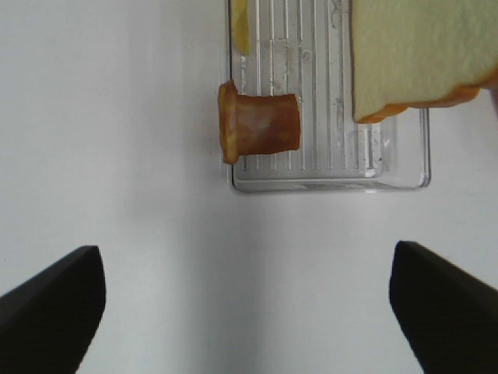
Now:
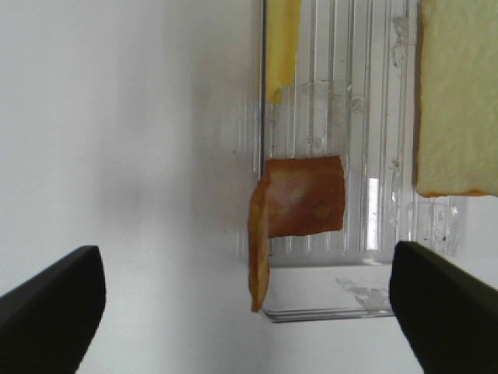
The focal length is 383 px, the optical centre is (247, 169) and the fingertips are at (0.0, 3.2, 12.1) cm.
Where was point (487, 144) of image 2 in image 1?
[393, 70]
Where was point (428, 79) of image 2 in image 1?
[357, 34]
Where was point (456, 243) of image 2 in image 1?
[390, 162]
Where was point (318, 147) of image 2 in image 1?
[279, 88]
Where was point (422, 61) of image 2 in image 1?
[353, 22]
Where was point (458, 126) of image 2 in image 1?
[376, 62]
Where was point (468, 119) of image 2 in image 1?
[381, 55]
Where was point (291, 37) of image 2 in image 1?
out of view
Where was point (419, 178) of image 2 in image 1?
[355, 109]
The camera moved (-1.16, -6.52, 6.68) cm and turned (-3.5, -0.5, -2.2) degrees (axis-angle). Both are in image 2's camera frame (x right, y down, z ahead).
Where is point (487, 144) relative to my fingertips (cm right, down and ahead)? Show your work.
Same point in image 1: (393, 70)
Lens distortion: small
With the camera's turn undone = (393, 70) rotated by (3.5, 0.5, 2.2) degrees = (404, 50)
Disparity in y = 50 − 144 = -94 px
Pixels from centre = 50 − 169 = -119 px
Depth = (focal length × move down − pixels from centre × move ahead) ÷ disparity = (383 × (-6.52) − (-119) × 6.68) ÷ (-94) = (-2497.16 − (-794.92)) ÷ (-94) = -1702.24 ÷ (-94) = 18.1 cm
Right of the camera = (x − centre x) × depth ÷ focal length = (487 − 247) × 18.1 ÷ 383 = 11.3 cm
Down from the camera = (y − centre y) × depth ÷ focal length = (144 − 169) × 18.1 ÷ 383 = -1.2 cm
Offset = (right, down, depth) − fingertips = (11.3, -1.2, 18.1) − (0.0, 3.2, 12.1) = (11.3, -4.4, 6.0) cm
Between the fingers? no
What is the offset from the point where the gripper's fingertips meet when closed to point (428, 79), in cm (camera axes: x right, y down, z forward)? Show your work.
Same point in image 1: (357, 34)
Lens distortion: small
With the camera's turn undone = (357, 34) rotated by (3.5, 0.5, 2.2) degrees = (369, 11)
Disparity in y = 11 − 79 = -68 px
Pixels from centre = 11 − 169 = -158 px
Depth = (focal length × move down − pixels from centre × move ahead) ÷ disparity = (383 × (-6.52) − (-158) × 6.68) ÷ (-68) = (-2497.16 − (-1055.44)) ÷ (-68) = -1441.72 ÷ (-68) = 21.2 cm
Right of the camera = (x − centre x) × depth ÷ focal length = (428 − 247) × 21.2 ÷ 383 = 10.0 cm
Down from the camera = (y − centre y) × depth ÷ focal length = (79 − 169) × 21.2 ÷ 383 = -5.0 cm
Offset = (right, down, depth) − fingertips = (10.0, -5.0, 21.2) − (0.0, 3.2, 12.1) = (10.0, -8.2, 9.1) cm
Between the fingers? no
